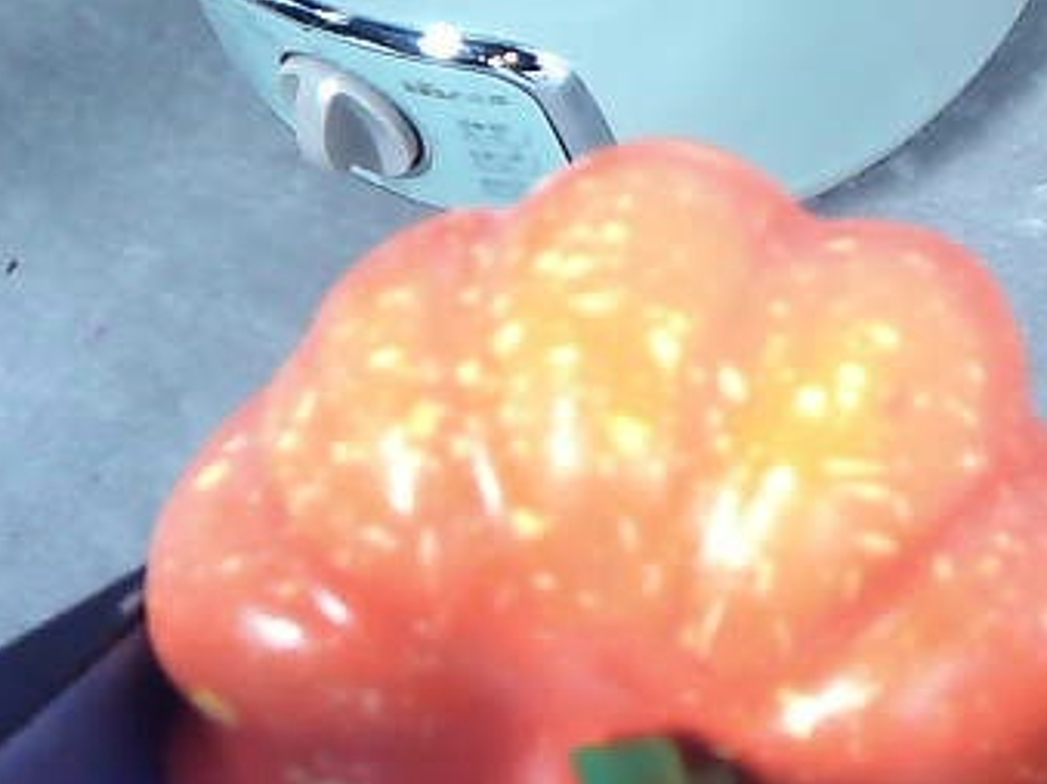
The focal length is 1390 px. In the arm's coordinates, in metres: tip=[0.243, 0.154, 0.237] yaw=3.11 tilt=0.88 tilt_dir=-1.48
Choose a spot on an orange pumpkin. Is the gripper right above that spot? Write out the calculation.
Orange pumpkin: at (650, 473)
Going straight down, the gripper lands at: (641, 582)
Error right in the image ≈ 0.007 m
Error up in the image ≈ -0.008 m (as if seen from straight overhead; perspective puts the point's pixel above the landing spot)
Image right, in the arm's axes = (cos(yaw), sin(yaw)) = (cos(3.11), sin(3.11)) = (-1.000, 0.032)
Image up, in the arm's axes = (-sin(yaw), cos(yaw)) = (-0.032, -1.000)
Move = error right * image right + error up * image up = 0.007 * (-1.000, 0.032) + (-0.008) * (-0.032, -1.000) = (-0.007, 0.008) m
Target = tip + move = (0.243, 0.154) + (-0.007, 0.008) = (0.236, 0.162) m
Length of the move = sqrt((-0.007)^2 + 0.008^2) = 0.011 m
Lined up (within 0.02 m)? 0.011 < 0.02, so yes
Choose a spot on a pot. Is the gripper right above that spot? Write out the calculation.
Pot: at (869, 44)
Going straight down, the gripper lands at: (641, 582)
Error right in the image ≈ 0.034 m
Error up in the image ≈ 0.175 m
Image right, in the arm's axes = (cos(yaw), sin(yaw)) = (cos(3.11), sin(3.11)) = (-1.000, 0.032)
Image up, in the arm's axes = (-sin(yaw), cos(yaw)) = (-0.032, -1.000)
Move = error right * image right + error up * image up = 0.034 * (-1.000, 0.032) + 0.175 * (-0.032, -1.000) = (-0.040, -0.174) m
Target = tip + move = (0.243, 0.154) + (-0.040, -0.174) = (0.203, -0.020) m
Length of the move = sqrt((-0.040)^2 + (-0.174)^2) = 0.179 m
Lined up (within 0.02 m)? 0.179 >= 0.02, so no
